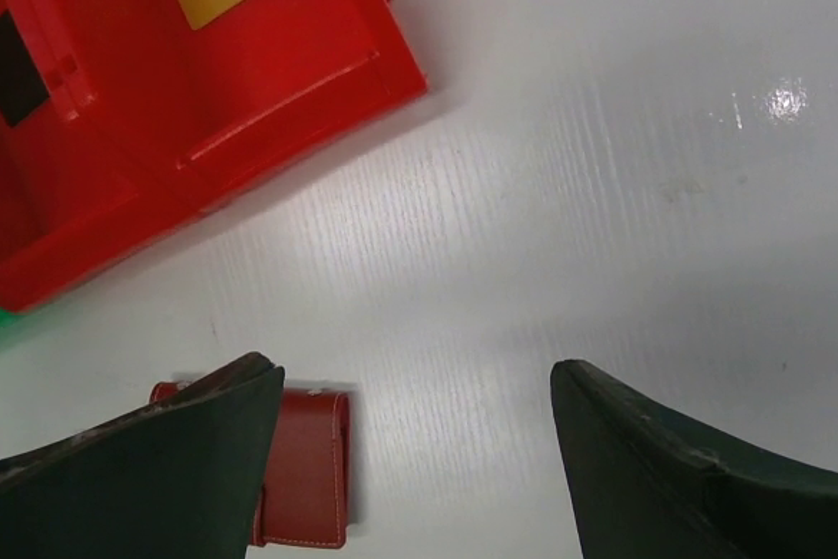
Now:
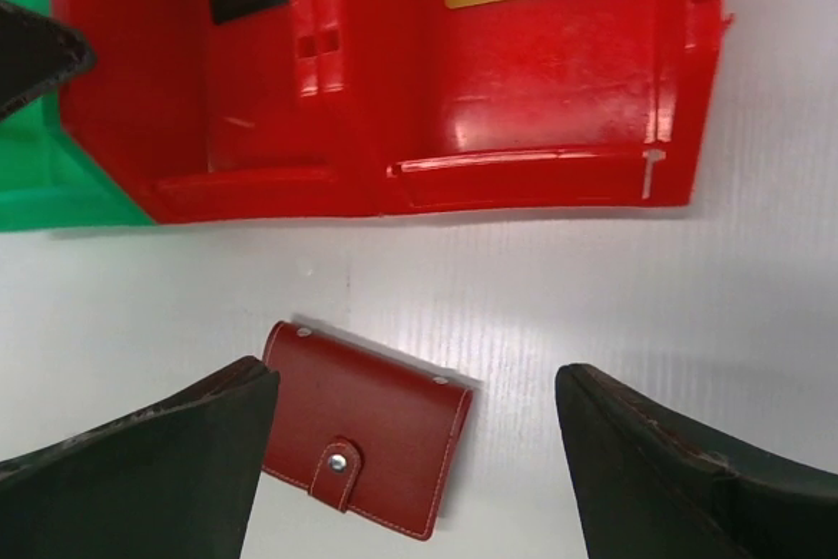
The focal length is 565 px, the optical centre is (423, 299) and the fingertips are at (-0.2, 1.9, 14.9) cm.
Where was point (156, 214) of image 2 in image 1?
[7, 303]
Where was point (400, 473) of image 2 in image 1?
[300, 491]
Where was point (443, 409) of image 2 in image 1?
[323, 417]
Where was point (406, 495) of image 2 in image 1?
[312, 510]
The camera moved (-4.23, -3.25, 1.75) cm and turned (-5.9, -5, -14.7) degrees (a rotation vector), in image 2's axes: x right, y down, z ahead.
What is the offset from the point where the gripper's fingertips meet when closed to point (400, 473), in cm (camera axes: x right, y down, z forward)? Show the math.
Same point in image 1: (300, 491)
Lens distortion: small
Corrected for the turn = (300, 491) rotated by (5.9, 5, 14.7) degrees = (318, 397)
Disparity in x = 318 - 400 = -82 px
Pixels from centre = 318 - 423 = -105 px
Depth = (focal length · move right - pixels from centre · move ahead) / disparity = (565 · (-4.23) - (-105) · 1.75) / (-82) = (-2389.95 - (-183.75)) / (-82) = -2206.2 / (-82) = 26.9 cm
Right of the camera = (x - centre x) · depth / focal length = (400 - 423) · 26.9 / 565 = -1.1 cm
Down from the camera = (y - centre y) · depth / focal length = (473 - 299) · 26.9 / 565 = 8.3 cm
From the fingertips = (right, down, depth) - fingertips = (-1.1, 8.3, 26.9) - (-0.2, 1.9, 14.9) = (-0.9, 6.4, 12.0) cm
Between the fingers? no
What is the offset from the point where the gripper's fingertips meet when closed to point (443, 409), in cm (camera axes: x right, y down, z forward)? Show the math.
Same point in image 1: (323, 417)
Lens distortion: small
Corrected for the turn = (323, 417) rotated by (5.9, 5, 14.7) degrees = (355, 335)
Disparity in x = 355 - 443 = -88 px
Pixels from centre = 355 - 423 = -68 px
Depth = (focal length · move right - pixels from centre · move ahead) / disparity = (565 · (-4.23) - (-68) · 1.75) / (-88) = (-2389.95 - (-119)) / (-88) = -2270.95 / (-88) = 25.8 cm
Right of the camera = (x - centre x) · depth / focal length = (443 - 423) · 25.8 / 565 = 0.9 cm
Down from the camera = (y - centre y) · depth / focal length = (409 - 299) · 25.8 / 565 = 5.0 cm
From the fingertips = (right, down, depth) - fingertips = (0.9, 5.0, 25.8) - (-0.2, 1.9, 14.9) = (1.1, 3.1, 10.9) cm
Between the fingers? no
